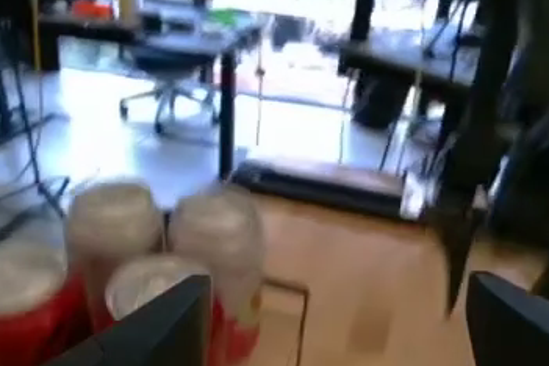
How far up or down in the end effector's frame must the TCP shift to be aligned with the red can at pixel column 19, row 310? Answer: Shift 7.6cm down.
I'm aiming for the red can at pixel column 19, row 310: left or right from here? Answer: I'm going with left.
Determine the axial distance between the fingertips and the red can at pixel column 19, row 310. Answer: Something like 11.7cm.
